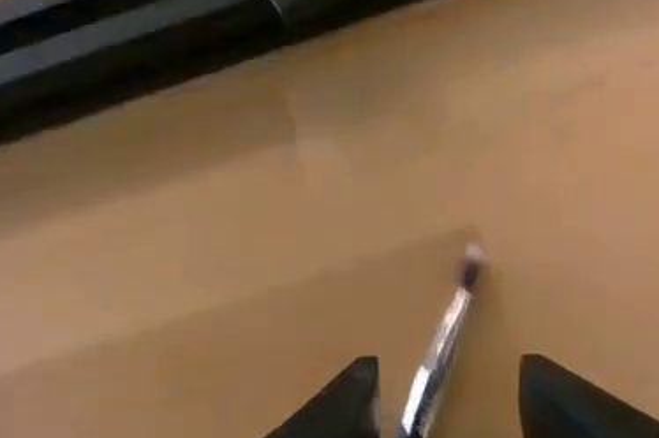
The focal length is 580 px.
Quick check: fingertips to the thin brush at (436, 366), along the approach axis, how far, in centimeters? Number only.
1.7
